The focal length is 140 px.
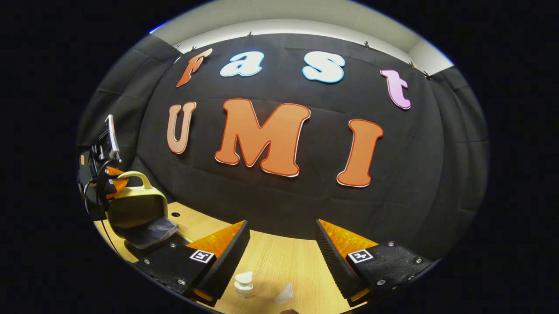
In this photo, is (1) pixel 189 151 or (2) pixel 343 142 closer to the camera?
(2) pixel 343 142

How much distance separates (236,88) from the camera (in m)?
0.481

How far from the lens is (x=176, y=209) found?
572 millimetres

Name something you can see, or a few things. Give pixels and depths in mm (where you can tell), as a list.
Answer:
- tube (284, 294)
- wood-grain counter (270, 261): 395 mm
- white pump bottle (243, 283)

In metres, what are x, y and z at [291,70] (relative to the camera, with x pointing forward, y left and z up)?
(0.444, -0.038, 0.405)

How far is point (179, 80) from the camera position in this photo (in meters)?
0.525

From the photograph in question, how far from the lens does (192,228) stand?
47.6cm

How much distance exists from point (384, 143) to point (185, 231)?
0.936 m

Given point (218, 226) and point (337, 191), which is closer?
point (337, 191)

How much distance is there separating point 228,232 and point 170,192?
81.0 cm

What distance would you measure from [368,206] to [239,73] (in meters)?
0.856

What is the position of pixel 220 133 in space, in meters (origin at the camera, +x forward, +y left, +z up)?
(0.507, 0.242, 0.122)

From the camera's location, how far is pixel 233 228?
0.119 metres

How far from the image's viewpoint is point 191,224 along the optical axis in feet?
1.650

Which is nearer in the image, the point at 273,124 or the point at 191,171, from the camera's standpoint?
the point at 273,124

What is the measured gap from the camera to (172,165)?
574 mm

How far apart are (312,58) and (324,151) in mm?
454

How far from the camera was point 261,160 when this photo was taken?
1.634 ft
